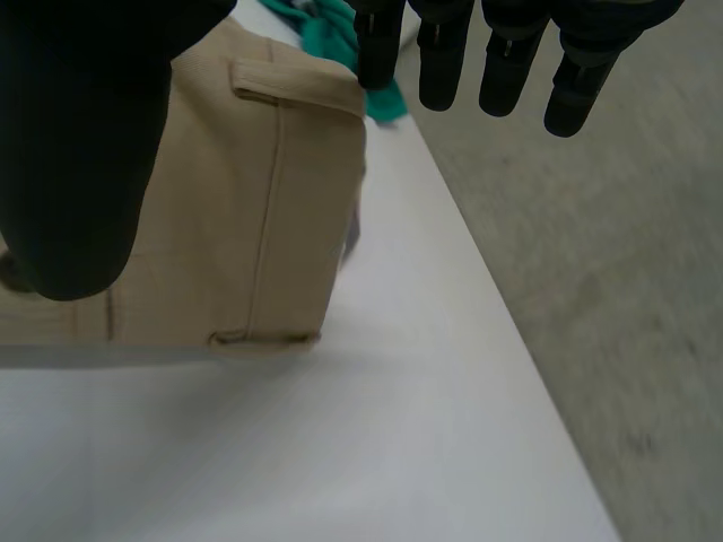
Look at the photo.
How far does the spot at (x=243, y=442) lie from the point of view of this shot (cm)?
Around 23.1 cm.
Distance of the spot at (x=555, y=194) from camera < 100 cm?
Yes.
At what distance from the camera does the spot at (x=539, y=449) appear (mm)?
Around 473 mm.
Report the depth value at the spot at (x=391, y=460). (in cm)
Around 29.9 cm.
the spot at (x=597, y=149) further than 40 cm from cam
Yes.
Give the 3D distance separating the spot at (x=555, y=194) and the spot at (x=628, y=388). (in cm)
Around 27.1 cm.
